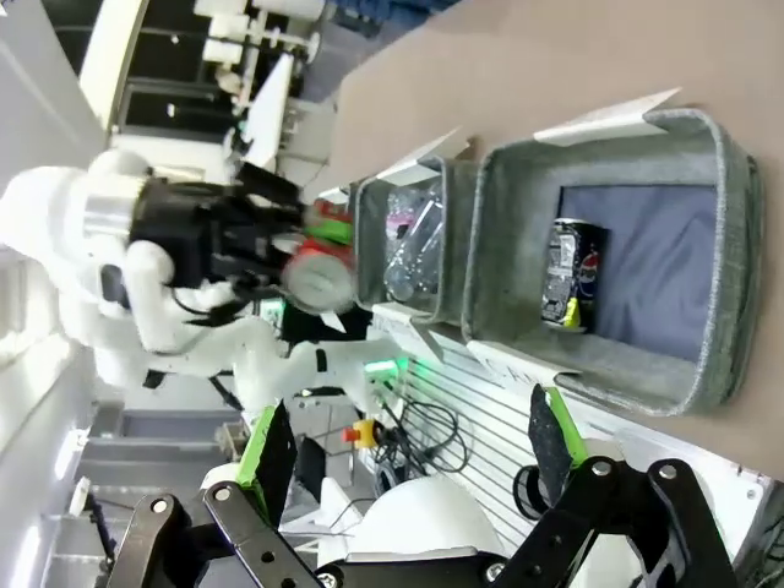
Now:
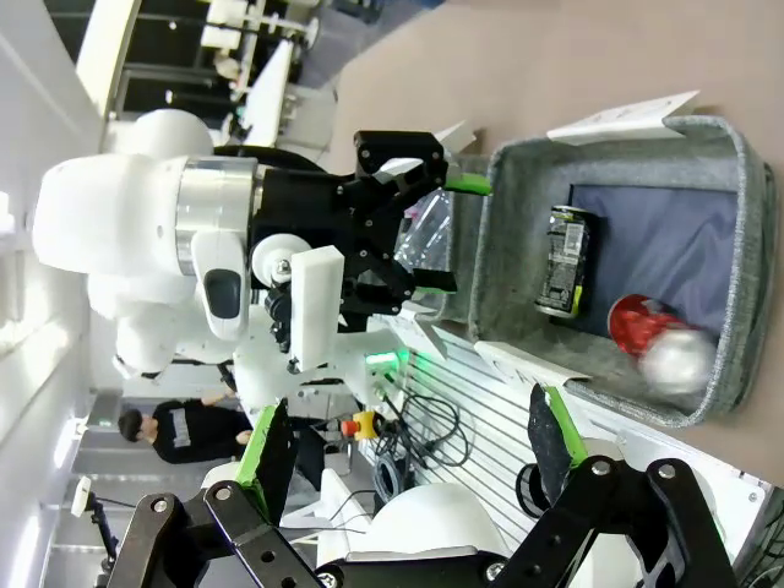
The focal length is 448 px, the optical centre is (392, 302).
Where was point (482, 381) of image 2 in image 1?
[480, 386]
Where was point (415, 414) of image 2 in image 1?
[415, 421]
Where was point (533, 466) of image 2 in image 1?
[530, 468]
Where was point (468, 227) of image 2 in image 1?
[461, 230]
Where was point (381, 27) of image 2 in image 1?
[381, 41]
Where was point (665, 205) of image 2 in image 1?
[654, 203]
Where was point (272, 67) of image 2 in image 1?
[273, 81]
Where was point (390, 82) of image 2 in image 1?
[387, 93]
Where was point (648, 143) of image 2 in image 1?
[633, 141]
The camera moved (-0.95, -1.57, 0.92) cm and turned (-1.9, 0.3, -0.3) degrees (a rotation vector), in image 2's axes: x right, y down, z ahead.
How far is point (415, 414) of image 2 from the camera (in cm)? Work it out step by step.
Match in image 1: (415, 421)
Lens distortion: small
Corrected for the turn = (415, 421) rotated by (1.9, -0.3, 0.3) degrees = (412, 405)
Disparity in y = 405 - 414 = -9 px, too small to triangulate
Estimated depth ≈ 102.2 cm
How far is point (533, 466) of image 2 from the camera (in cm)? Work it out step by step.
Match in image 1: (530, 468)
Lens distortion: too large to triangulate
Estimated depth ≈ 58.9 cm
